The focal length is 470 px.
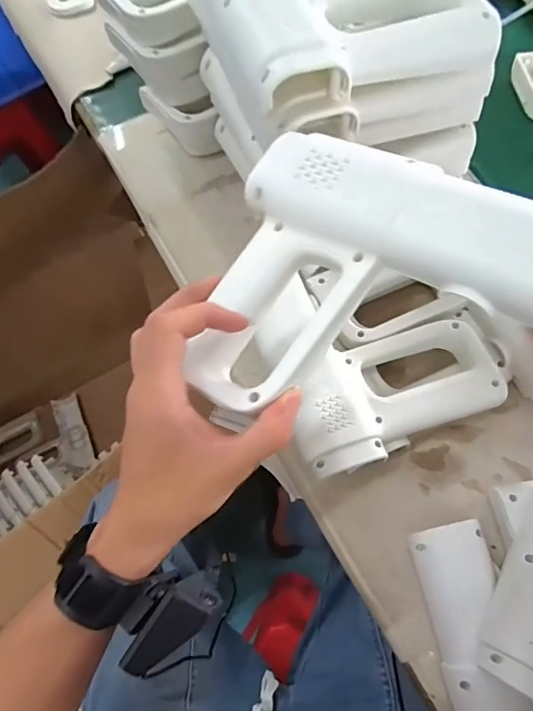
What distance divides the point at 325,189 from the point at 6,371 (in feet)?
3.598

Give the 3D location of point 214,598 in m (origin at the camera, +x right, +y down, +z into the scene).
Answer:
(-0.031, 0.148, 0.272)

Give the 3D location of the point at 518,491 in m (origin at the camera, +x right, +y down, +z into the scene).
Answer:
(0.212, 0.114, 0.364)

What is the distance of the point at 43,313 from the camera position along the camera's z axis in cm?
113.6

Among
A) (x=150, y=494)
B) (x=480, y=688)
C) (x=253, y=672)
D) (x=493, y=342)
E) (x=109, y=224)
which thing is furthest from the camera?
(x=109, y=224)

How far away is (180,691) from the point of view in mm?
475

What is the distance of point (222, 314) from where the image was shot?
0.269 m

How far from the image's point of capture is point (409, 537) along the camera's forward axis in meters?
0.380

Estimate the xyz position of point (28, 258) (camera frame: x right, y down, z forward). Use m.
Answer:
(-0.462, -0.180, 1.015)

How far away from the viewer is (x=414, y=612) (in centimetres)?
35.8

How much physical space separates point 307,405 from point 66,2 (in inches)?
25.21

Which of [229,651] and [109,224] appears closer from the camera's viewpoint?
[229,651]

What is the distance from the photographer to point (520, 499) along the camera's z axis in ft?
1.182

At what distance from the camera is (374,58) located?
351 millimetres

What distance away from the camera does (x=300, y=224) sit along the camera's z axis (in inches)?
11.74

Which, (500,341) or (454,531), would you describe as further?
(500,341)

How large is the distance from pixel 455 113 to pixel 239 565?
0.987 meters

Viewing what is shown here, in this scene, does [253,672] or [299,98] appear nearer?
[299,98]

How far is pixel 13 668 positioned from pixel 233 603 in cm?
87.3

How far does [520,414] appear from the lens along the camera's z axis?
0.416 meters

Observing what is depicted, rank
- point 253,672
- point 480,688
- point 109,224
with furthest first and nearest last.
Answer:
point 109,224
point 253,672
point 480,688

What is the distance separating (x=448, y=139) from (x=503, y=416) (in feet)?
0.829

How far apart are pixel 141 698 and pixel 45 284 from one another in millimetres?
867
